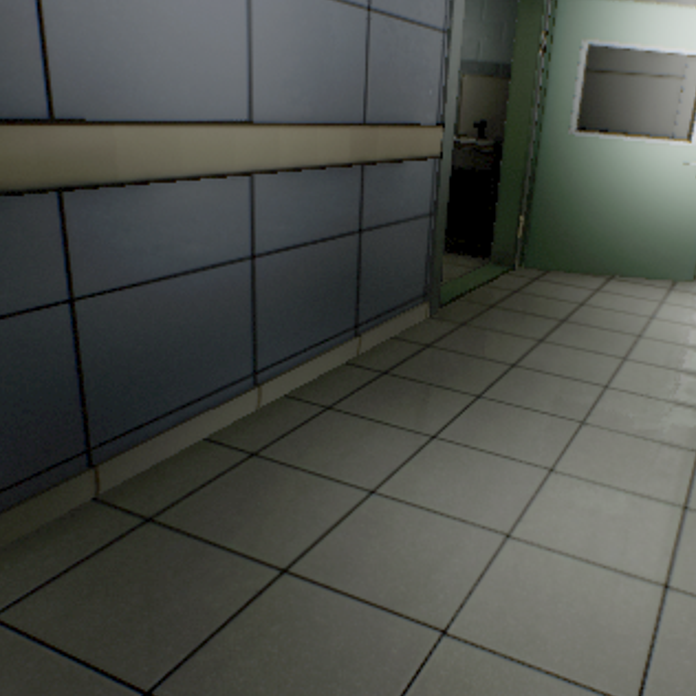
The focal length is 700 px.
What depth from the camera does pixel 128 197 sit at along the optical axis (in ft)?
7.52

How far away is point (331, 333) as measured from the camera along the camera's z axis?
3476 mm

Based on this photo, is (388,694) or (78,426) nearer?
(388,694)

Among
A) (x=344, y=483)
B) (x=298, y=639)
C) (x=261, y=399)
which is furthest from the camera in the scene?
(x=261, y=399)

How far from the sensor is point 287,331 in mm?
3156

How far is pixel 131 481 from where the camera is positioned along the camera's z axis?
2.49 meters

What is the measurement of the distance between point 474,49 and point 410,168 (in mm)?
3024

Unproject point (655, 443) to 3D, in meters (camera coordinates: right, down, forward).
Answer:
(1.31, 0.41, 2.81)

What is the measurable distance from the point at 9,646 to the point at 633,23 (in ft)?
17.4

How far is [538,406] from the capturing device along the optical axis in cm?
315

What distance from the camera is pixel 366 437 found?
283cm

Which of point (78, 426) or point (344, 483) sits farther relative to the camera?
point (344, 483)

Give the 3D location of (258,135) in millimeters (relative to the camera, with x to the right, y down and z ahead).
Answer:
(-295, -758, 2640)

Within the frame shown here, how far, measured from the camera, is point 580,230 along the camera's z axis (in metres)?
5.52

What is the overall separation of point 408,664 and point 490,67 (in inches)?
223

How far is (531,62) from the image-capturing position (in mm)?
5235

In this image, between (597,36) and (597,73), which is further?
(597,73)

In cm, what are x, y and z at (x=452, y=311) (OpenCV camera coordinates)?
(71, -23, 453)

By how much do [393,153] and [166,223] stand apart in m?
1.45

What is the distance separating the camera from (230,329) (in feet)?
9.27

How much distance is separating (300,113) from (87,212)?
1079mm

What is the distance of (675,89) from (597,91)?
0.63 metres

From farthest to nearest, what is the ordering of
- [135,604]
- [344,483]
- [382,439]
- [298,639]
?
[382,439], [344,483], [135,604], [298,639]
